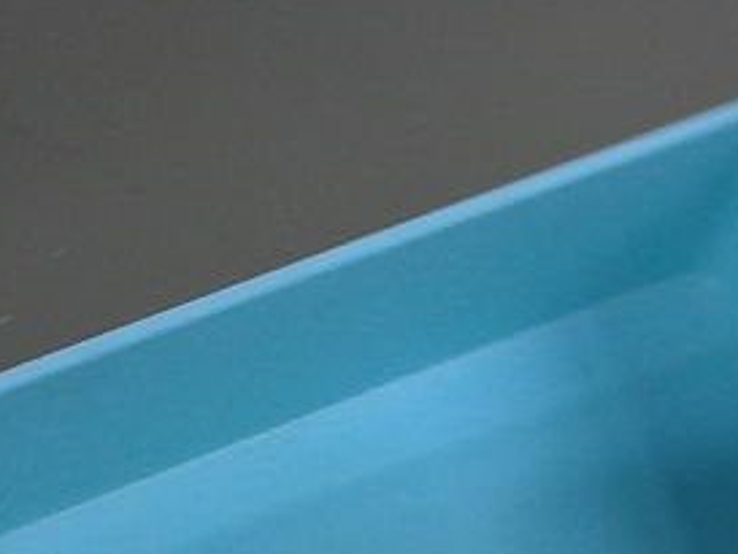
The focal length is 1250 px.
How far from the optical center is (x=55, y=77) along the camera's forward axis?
451mm

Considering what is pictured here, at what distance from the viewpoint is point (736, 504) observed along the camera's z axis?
1.265 ft

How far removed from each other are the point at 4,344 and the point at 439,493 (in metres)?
0.153

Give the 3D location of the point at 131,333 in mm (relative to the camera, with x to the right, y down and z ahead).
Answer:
(-52, 13, 280)

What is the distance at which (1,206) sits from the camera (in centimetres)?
44.1

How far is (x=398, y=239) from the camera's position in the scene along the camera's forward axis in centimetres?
28.3

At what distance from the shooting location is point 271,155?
17.04 inches

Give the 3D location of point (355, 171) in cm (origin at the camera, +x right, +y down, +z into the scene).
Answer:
(-0.4, -3.5, 42.7)

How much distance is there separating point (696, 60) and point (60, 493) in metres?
0.253

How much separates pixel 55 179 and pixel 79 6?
0.207ft

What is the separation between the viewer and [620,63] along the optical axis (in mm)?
433

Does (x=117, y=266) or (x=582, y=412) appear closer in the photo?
(x=582, y=412)

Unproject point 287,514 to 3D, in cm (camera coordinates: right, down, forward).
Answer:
(-2.5, 7.4, 38.8)

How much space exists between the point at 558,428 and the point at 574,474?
0.051 feet

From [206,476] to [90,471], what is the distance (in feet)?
0.135

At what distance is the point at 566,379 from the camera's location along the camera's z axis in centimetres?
39.8

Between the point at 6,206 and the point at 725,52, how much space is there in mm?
251

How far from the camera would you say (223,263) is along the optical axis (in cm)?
42.4

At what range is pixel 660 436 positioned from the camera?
0.392 m
